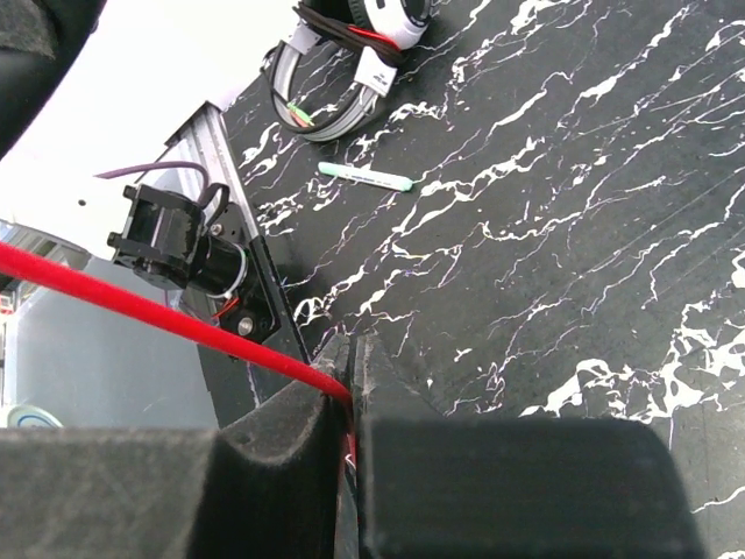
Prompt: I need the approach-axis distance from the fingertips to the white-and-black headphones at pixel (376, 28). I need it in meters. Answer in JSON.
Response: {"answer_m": 0.424}

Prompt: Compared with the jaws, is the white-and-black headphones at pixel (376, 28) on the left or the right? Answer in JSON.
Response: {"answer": "right"}

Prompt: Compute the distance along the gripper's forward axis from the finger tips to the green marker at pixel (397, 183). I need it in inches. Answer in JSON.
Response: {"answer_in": 12.0}

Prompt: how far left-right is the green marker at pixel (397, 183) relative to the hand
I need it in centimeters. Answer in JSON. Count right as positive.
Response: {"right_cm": 3.0}

